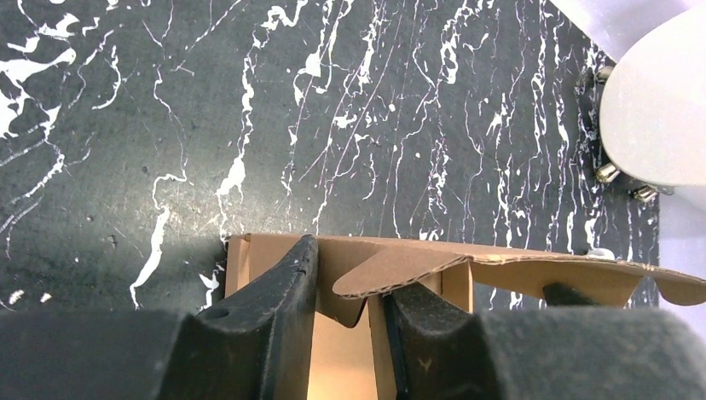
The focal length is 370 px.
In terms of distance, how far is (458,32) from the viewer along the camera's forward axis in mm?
387

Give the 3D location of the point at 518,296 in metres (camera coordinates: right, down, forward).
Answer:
(0.183, 0.106, 0.406)

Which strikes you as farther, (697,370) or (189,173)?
(189,173)

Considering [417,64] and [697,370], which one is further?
[417,64]

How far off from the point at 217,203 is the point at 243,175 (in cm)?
2.6

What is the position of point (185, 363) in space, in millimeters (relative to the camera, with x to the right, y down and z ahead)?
(-17, 17, 38)

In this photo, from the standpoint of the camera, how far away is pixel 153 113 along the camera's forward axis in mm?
221

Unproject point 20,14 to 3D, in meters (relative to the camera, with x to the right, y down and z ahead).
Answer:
(-0.175, -0.098, 0.191)

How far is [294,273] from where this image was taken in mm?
105

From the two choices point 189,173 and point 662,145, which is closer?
point 189,173

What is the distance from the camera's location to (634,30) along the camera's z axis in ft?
1.827

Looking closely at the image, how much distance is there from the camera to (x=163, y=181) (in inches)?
8.72

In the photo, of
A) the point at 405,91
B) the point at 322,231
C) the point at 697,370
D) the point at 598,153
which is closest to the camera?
the point at 697,370

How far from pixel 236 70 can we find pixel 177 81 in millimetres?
40

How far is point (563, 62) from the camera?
1.654 ft

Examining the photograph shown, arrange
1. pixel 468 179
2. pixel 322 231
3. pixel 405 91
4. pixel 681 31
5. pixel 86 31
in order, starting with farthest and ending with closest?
pixel 681 31 → pixel 468 179 → pixel 405 91 → pixel 322 231 → pixel 86 31

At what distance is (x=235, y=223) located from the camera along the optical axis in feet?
0.798

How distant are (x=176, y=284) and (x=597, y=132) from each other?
585 millimetres

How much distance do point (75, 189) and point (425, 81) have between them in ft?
0.958

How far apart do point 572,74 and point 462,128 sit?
26.2cm

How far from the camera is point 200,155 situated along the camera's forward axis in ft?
0.770

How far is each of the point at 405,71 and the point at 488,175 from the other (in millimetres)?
143

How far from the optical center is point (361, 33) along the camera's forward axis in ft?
1.037
